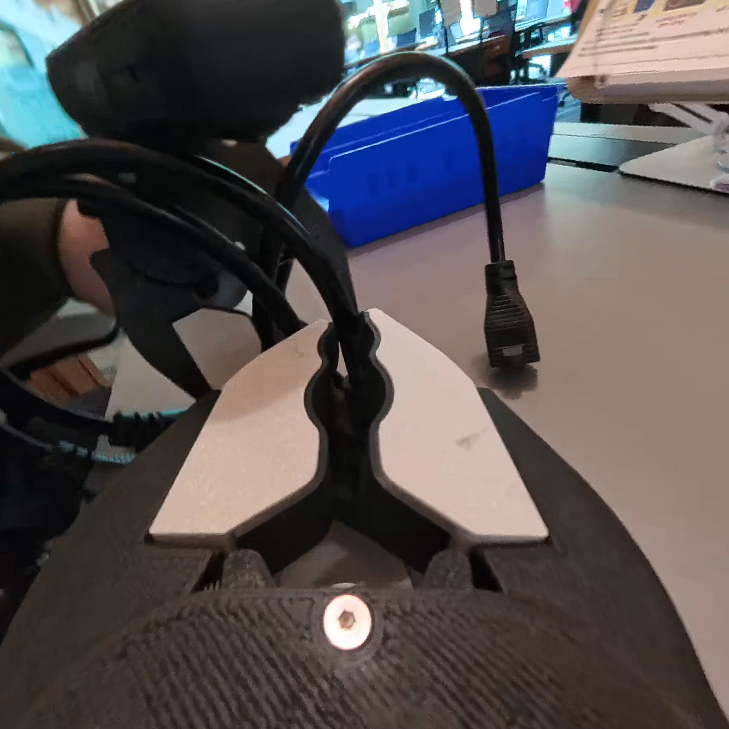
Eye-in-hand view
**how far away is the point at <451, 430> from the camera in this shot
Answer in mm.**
Approximately 85 mm.

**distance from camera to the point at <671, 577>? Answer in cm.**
15.6 cm.

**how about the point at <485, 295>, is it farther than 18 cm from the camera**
Yes

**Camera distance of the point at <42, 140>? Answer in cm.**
The camera is 446.4 cm from the point at <42, 140>.

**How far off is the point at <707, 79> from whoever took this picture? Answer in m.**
Its depth is about 0.310 m.

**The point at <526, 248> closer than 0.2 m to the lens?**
No

